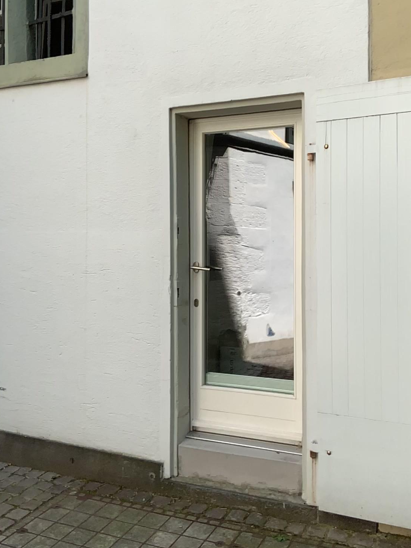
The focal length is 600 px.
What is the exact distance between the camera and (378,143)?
8.94ft

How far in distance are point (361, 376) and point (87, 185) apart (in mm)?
1922

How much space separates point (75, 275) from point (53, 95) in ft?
3.69

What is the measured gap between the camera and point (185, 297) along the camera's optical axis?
3.35 m

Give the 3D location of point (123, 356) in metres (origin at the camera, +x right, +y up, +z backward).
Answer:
(-0.47, -0.48, -3.49)

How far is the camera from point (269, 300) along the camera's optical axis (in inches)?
178

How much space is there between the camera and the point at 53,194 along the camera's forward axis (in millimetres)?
3695

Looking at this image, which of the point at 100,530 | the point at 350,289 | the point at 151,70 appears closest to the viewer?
the point at 350,289

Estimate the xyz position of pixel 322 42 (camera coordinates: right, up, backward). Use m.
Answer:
(0.58, 1.15, -2.90)

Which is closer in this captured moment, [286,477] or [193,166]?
[286,477]

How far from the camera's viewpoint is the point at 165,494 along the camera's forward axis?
3288 mm

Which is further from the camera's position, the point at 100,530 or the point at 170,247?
the point at 170,247

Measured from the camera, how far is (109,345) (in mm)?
3534

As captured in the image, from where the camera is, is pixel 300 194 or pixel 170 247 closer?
pixel 300 194

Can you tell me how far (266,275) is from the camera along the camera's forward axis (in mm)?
4526

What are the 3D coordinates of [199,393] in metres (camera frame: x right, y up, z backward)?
(-0.03, -0.68, -3.47)

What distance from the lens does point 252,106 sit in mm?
3104

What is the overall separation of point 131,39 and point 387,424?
2495mm

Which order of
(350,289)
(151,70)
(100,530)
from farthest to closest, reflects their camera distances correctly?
(151,70) → (100,530) → (350,289)

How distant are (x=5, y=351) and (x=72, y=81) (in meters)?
1.74

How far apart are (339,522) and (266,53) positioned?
2355 mm

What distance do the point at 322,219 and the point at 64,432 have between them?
6.71 feet

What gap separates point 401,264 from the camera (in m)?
2.69
